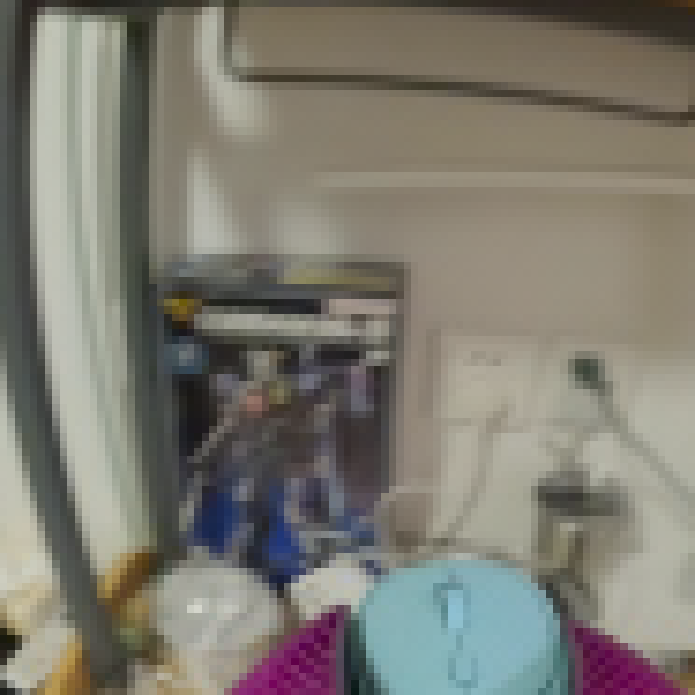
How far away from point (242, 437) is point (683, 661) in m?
0.48

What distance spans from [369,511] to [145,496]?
0.819 feet

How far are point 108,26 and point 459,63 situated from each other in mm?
329

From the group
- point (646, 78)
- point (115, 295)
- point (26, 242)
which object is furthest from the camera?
point (115, 295)

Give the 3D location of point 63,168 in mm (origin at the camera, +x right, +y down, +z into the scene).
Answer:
(-284, -175, 584)

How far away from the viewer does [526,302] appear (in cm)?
59.1

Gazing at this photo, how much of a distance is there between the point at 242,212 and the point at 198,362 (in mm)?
146

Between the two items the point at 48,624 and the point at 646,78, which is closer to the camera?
the point at 646,78

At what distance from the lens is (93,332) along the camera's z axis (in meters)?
0.64

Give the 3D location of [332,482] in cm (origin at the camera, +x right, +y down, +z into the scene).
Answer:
(-1.5, 12.1, 58.7)

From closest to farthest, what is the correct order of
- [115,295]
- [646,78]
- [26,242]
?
[26,242] < [646,78] < [115,295]

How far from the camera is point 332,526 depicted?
1.987ft

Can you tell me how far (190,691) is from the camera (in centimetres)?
52.5

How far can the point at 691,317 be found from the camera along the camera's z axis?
1.870 feet

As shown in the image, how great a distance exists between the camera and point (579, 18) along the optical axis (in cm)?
36.6

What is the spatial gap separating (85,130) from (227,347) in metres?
0.26

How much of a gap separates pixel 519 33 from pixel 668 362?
0.35 metres

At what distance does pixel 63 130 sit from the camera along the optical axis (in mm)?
569

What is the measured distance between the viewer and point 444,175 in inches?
18.53

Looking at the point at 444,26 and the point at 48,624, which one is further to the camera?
the point at 48,624

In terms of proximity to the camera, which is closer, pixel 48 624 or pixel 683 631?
pixel 683 631

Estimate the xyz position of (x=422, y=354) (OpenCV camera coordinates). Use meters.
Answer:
(0.071, 0.007, 0.622)

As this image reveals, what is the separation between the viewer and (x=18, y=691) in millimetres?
616
